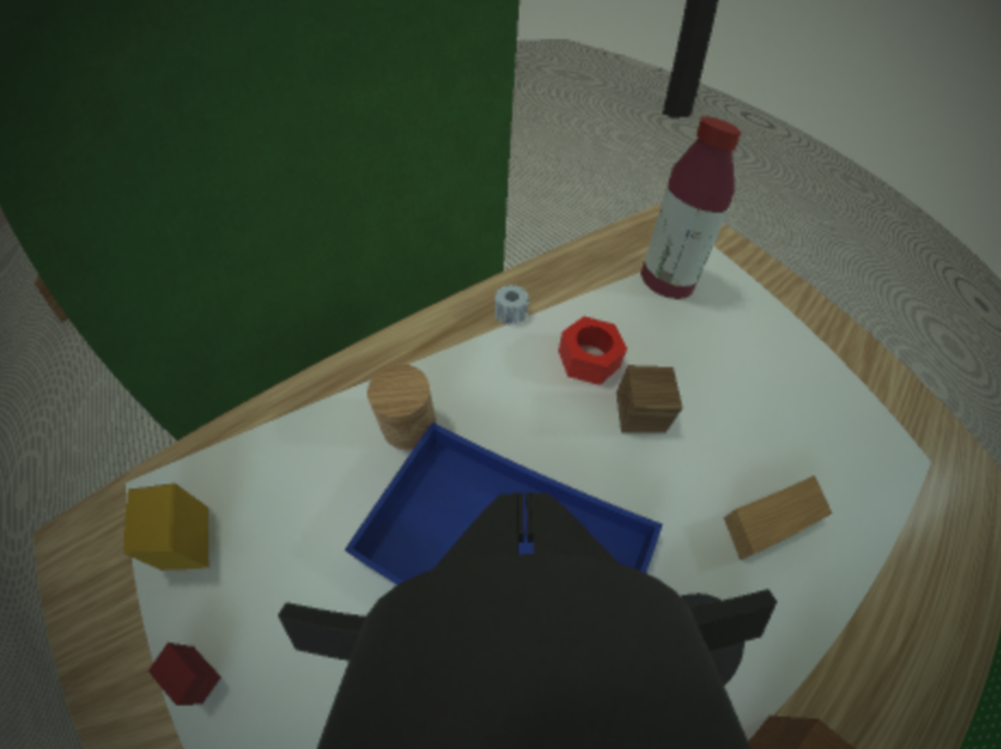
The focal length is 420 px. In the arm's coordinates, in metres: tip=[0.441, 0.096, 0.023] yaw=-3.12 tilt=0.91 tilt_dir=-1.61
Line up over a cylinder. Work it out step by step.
Cylinder: pixel (402, 404)
Spot straight below the gripper: (514, 543)
Offset right in the image ~ -0.058 m
Offset up in the image ~ 0.061 m
Image right, in the arm's axes = (cos(yaw), sin(yaw)) = (cos(-3.12), sin(-3.12)) = (-1.000, -0.022)
Image up, in the arm's axes = (-sin(yaw), cos(yaw)) = (0.022, -1.000)
Move = offset right * image right + offset up * image up = -0.058 * (-1.000, -0.022) + 0.061 * (0.022, -1.000) = (0.059, -0.060) m
Goal = tip + move = (0.441, 0.096) + (0.059, -0.060) = (0.500, 0.036) m
Distance to move = sqrt(0.059**2 + (-0.060)**2) = 0.084 m
Already lined up (within 0.02 m)? 0.084 >= 0.02, so no
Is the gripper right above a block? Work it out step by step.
Block: pixel (776, 517)
Spot straight below the gripper: (514, 543)
Offset right in the image ~ 0.149 m
Offset up in the image ~ -0.003 m
Image right, in the arm's axes = (cos(yaw), sin(yaw)) = (cos(-3.12), sin(-3.12)) = (-1.000, -0.022)
Image up, in the arm's axes = (-sin(yaw), cos(yaw)) = (0.022, -1.000)
Move = offset right * image right + offset up * image up = 0.149 * (-1.000, -0.022) + (-0.003) * (0.022, -1.000) = (-0.149, 0.000) m
Goal = tip + move = (0.441, 0.096) + (-0.149, 0.000) = (0.292, 0.096) m
Distance to move = sqrt((-0.149)**2 + 0.000**2) = 0.149 m
Lined up (within 0.02 m)? 0.149 >= 0.02, so no
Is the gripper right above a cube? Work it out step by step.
Cube: pixel (648, 400)
Spot straight below the gripper: (514, 543)
Offset right in the image ~ 0.076 m
Offset up in the image ~ 0.071 m
Image right, in the arm's axes = (cos(yaw), sin(yaw)) = (cos(-3.12), sin(-3.12)) = (-1.000, -0.022)
Image up, in the arm's axes = (-sin(yaw), cos(yaw)) = (0.022, -1.000)
Move = offset right * image right + offset up * image up = 0.076 * (-1.000, -0.022) + 0.071 * (0.022, -1.000) = (-0.074, -0.073) m
Goal = tip + move = (0.441, 0.096) + (-0.074, -0.073) = (0.367, 0.023) m
Distance to move = sqrt((-0.074)**2 + (-0.073)**2) = 0.104 m
Lined up (within 0.02 m)? 0.104 >= 0.02, so no
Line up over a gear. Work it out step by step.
Gear: pixel (511, 311)
Spot straight below the gripper: (514, 543)
Offset right in the image ~ -0.001 m
Offset up in the image ~ 0.155 m
Image right, in the arm's axes = (cos(yaw), sin(yaw)) = (cos(-3.12), sin(-3.12)) = (-1.000, -0.022)
Image up, in the arm's axes = (-sin(yaw), cos(yaw)) = (0.022, -1.000)
Move = offset right * image right + offset up * image up = -0.001 * (-1.000, -0.022) + 0.155 * (0.022, -1.000) = (0.004, -0.155) m
Goal = tip + move = (0.441, 0.096) + (0.004, -0.155) = (0.445, -0.059) m
Distance to move = sqrt(0.004**2 + (-0.155)**2) = 0.155 m
Already lined up (within 0.02 m)? 0.155 >= 0.02, so no
